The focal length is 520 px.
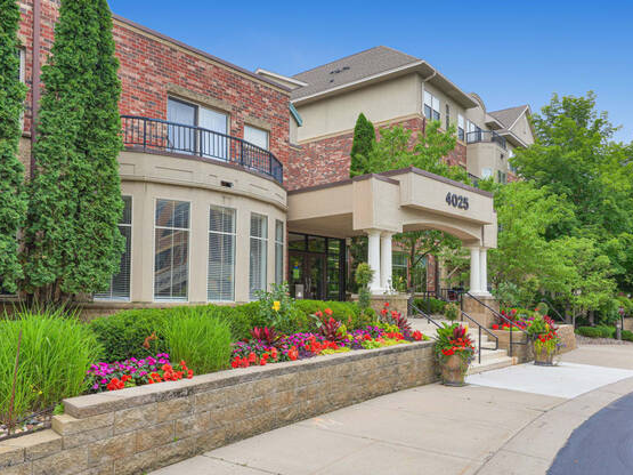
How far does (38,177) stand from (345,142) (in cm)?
2028

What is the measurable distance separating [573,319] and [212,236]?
20585 millimetres

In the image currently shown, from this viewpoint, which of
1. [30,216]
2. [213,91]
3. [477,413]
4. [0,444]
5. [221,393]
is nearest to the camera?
[0,444]

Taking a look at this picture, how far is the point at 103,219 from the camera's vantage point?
34.4 ft

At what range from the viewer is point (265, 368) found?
6.60 meters

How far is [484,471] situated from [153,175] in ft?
30.5

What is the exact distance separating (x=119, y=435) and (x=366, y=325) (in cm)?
633

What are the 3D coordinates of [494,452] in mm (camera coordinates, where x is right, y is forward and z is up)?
(2042, 5894, -2467)

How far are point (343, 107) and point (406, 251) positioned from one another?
11359 millimetres

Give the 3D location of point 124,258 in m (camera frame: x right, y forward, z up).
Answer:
(-4.29, 11.61, -0.47)

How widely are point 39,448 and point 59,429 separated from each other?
251 mm

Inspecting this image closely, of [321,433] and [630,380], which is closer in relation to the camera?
[321,433]

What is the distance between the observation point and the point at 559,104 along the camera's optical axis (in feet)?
109

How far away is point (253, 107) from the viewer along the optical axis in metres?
16.9

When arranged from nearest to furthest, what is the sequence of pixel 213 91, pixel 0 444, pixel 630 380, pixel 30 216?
pixel 0 444, pixel 30 216, pixel 630 380, pixel 213 91

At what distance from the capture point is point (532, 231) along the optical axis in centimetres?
2013

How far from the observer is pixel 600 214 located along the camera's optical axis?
29.5 m

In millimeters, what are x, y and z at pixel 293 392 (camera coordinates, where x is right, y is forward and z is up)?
(-305, 6918, -2072)

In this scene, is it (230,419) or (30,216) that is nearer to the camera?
(230,419)

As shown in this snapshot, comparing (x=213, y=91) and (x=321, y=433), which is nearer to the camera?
(x=321, y=433)

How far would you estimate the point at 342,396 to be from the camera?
311 inches

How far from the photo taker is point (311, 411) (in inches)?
285

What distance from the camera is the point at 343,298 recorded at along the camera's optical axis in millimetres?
21722
